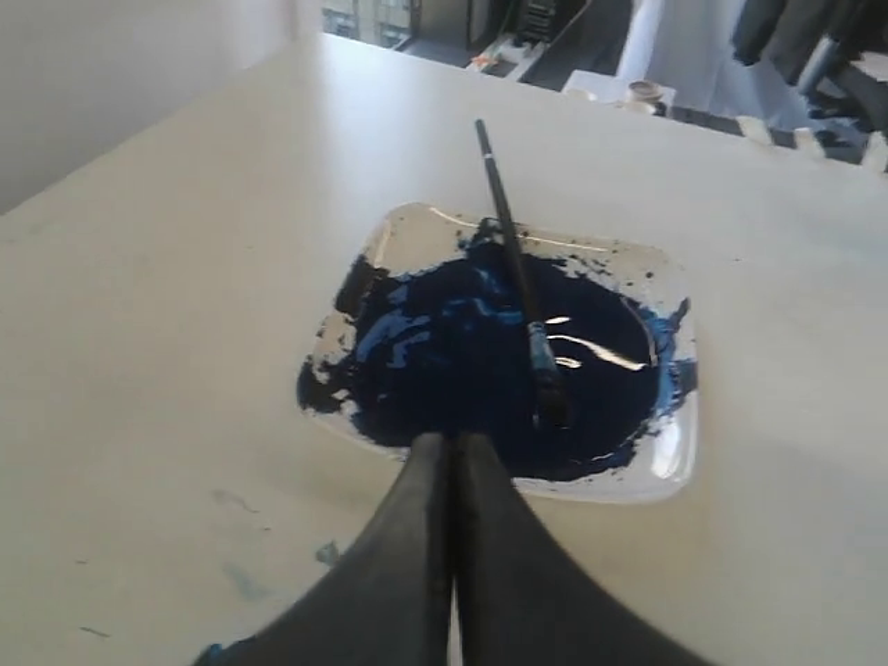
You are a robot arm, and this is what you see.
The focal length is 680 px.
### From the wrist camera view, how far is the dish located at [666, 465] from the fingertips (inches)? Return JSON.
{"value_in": 11.8}

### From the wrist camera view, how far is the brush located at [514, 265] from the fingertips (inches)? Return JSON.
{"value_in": 15.6}

